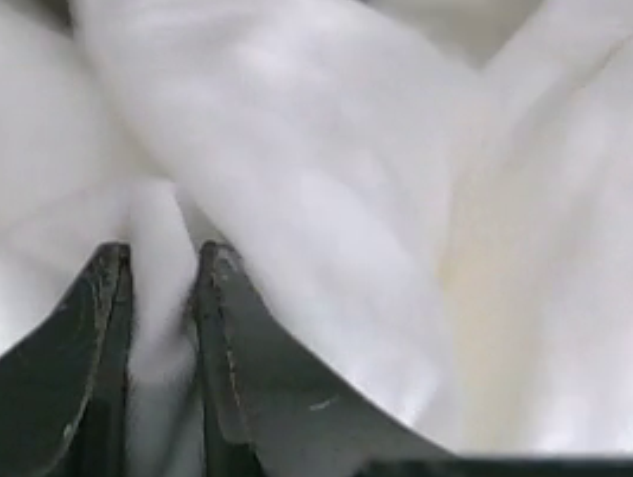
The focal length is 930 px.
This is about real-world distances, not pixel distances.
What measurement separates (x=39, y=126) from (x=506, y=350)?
0.12 m

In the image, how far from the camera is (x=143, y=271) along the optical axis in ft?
0.43

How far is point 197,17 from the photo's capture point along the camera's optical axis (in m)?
0.18

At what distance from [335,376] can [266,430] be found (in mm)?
18

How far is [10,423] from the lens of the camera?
77 mm

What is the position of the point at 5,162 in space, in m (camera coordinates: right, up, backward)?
(-0.053, 0.013, -0.154)

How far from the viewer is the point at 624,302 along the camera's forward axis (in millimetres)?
211

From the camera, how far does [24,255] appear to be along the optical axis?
0.15m

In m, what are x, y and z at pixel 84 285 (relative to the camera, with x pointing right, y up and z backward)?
(-0.030, -0.006, -0.119)

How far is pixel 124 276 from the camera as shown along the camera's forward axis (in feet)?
0.41

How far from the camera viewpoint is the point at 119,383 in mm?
96

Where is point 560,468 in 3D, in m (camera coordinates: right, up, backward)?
(0.009, -0.008, -0.036)

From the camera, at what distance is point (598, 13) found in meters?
0.24

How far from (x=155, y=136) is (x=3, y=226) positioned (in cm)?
3.1

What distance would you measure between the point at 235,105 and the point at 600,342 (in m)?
0.10

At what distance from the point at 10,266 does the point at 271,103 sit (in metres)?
0.06

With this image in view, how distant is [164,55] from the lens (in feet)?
0.56
